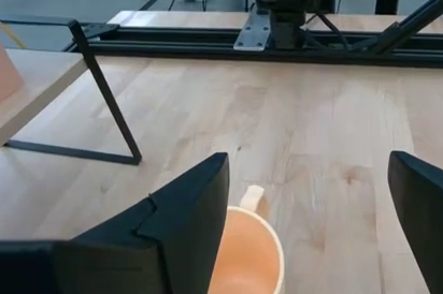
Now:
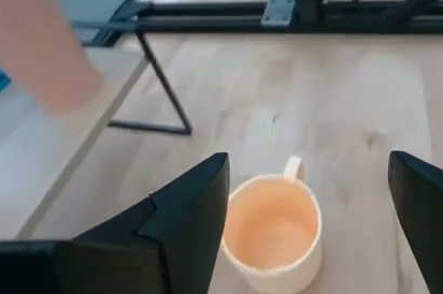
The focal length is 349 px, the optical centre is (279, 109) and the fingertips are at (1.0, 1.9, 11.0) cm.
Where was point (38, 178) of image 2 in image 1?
out of view
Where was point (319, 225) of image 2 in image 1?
[281, 271]
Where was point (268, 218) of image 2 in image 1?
[223, 266]
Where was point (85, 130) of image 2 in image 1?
out of view
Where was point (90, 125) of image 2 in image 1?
out of view
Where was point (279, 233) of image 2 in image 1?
[234, 286]
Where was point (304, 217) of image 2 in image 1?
[265, 263]
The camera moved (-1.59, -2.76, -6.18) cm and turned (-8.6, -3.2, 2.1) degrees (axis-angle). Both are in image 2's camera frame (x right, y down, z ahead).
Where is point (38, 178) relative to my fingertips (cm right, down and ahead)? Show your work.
Match in image 1: out of view, so can't triangulate
Depth: about 27.3 cm
Right of the camera: about -19.1 cm
Down from the camera: about 5.5 cm
From the fingertips = (right, down, depth) - fingertips = (-19.1, 5.5, 27.3) - (1.0, 1.9, 11.0) = (-20.1, 3.6, 16.3) cm
Between the fingers? no
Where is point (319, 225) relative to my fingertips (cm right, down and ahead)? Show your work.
Match in image 1: (281, 271)
Lens distortion: small
With the camera's turn undone = (281, 271) rotated by (8.6, 3.2, -2.1) degrees = (305, 211)
Shift in x = 305 - 319 = -14 px
Pixels from centre = 305 - 279 = 26 px
Depth = (focal length * move right - pixels from centre * move ahead) / shift = (349 * (-1.59) - 26 * (-6.18)) / (-14) = (-554.91 - (-160.68)) / (-14) = -394.23 / (-14) = 28.2 cm
Right of the camera = (x - centre x) * depth / focal length = (319 - 279) * 28.2 / 349 = 3.2 cm
Down from the camera = (y - centre y) * depth / focal length = (225 - 109) * 28.2 / 349 = 9.4 cm
From the fingertips = (right, down, depth) - fingertips = (3.2, 9.4, 28.2) - (1.0, 1.9, 11.0) = (2.2, 7.5, 17.2) cm
Between the fingers? no
